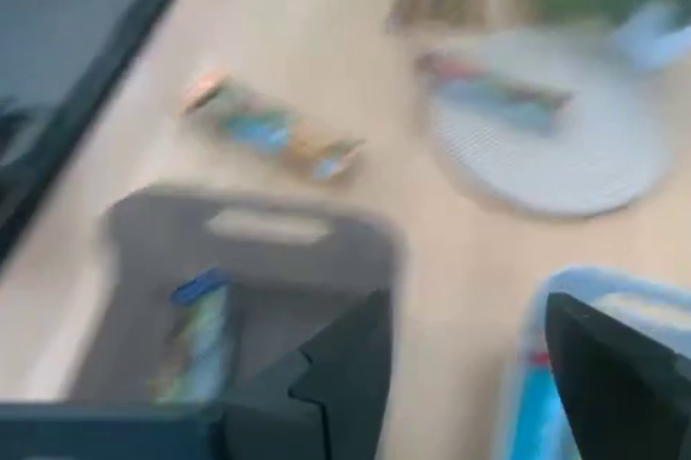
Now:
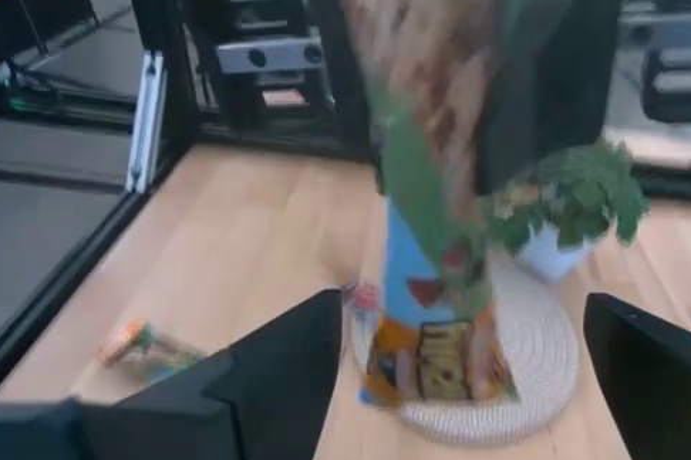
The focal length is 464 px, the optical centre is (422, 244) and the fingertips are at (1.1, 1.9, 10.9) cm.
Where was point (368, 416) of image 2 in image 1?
[457, 197]
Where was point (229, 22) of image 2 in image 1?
out of view
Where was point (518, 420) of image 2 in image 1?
[595, 203]
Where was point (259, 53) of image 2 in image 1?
out of view
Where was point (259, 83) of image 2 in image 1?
out of view
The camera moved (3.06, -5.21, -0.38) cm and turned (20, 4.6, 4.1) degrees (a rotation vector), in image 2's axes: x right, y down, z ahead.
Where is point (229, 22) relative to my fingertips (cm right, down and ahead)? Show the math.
In image 1: out of view, so can't triangulate
Estimated depth ≈ 16.3 cm
Right of the camera = (x − centre x) × depth / focal length = (229 − 422) × 16.3 / 464 = -6.8 cm
Down from the camera = (y − centre y) × depth / focal length = (22 − 244) × 16.3 / 464 = -7.8 cm
From the fingertips = (right, down, depth) − fingertips = (-6.8, -7.8, 16.3) − (1.1, 1.9, 10.9) = (-7.9, -9.7, 5.4) cm
Between the fingers? no
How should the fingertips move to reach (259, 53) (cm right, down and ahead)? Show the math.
In image 1: out of view, so can't triangulate
Estimated depth ≈ 16.7 cm
Right of the camera = (x − centre x) × depth / focal length = (259 − 422) × 16.7 / 464 = -5.9 cm
Down from the camera = (y − centre y) × depth / focal length = (53 − 244) × 16.7 / 464 = -6.9 cm
From the fingertips = (right, down, depth) − fingertips = (-5.9, -6.9, 16.7) − (1.1, 1.9, 10.9) = (-7.0, -8.8, 5.8) cm
Between the fingers? no
